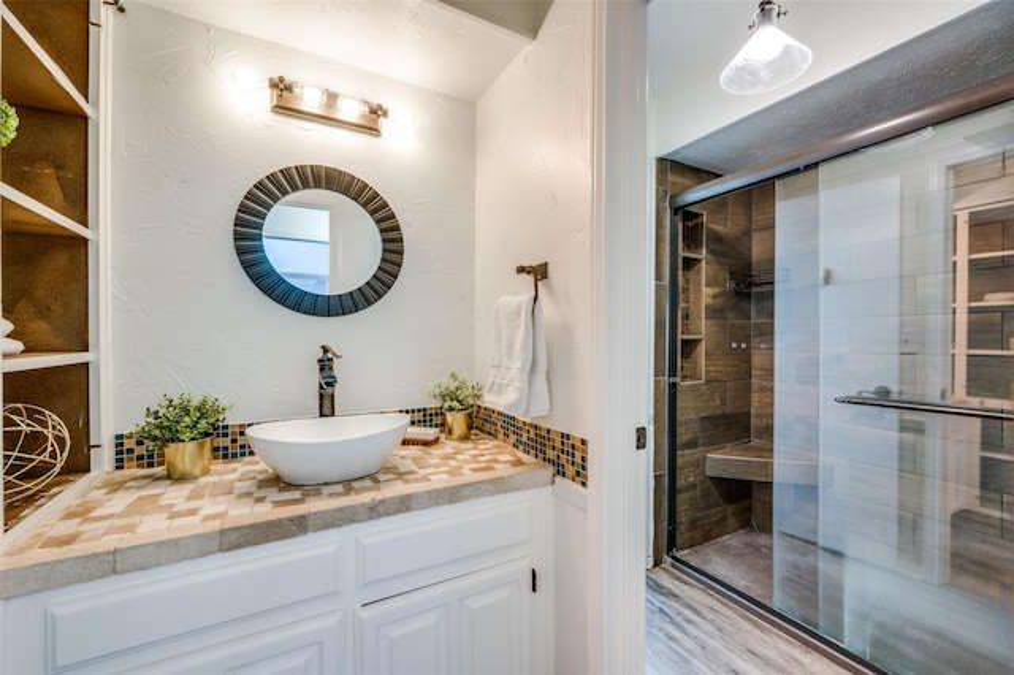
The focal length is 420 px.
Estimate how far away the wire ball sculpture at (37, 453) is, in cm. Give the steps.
Endpoints: (14, 402), (14, 504)
True size ≈ 26.6 cm
Size in pixels = 504 − 402 = 102 px
Depth = focal length × true size / size in pixels = 420 × 26.6 / 102 = 109.5 cm
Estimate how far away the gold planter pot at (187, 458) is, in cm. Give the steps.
Endpoints: (164, 458), (211, 458)
True size ≈ 13.4 cm
Size in pixels = 211 − 164 = 47 px
Depth = focal length × true size / size in pixels = 420 × 13.4 / 47 = 119.7 cm
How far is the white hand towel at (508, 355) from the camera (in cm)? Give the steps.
Endpoints: (518, 294), (505, 413)
True size ≈ 39.2 cm
Size in pixels = √((518 − 505)² + (413 − 294)²) = 120 px
Depth = focal length × true size / size in pixels = 420 × 39.2 / 120 = 137.2 cm
